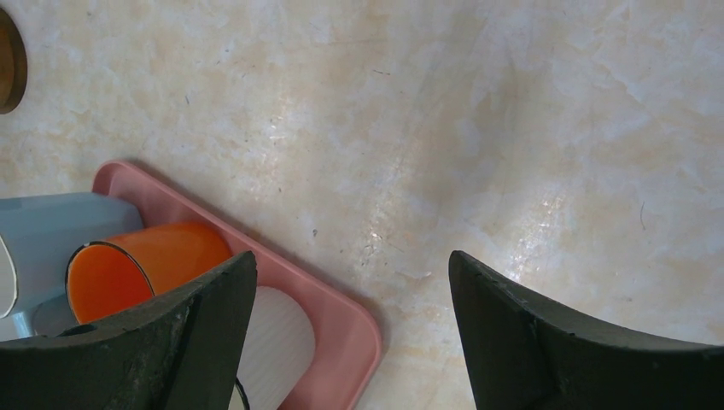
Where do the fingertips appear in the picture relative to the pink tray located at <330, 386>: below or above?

The fingertips appear above the pink tray located at <330, 386> in the picture.

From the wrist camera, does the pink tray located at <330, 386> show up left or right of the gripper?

That's left.

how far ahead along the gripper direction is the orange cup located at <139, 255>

Around 53mm to go.

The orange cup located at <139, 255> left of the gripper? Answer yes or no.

Yes

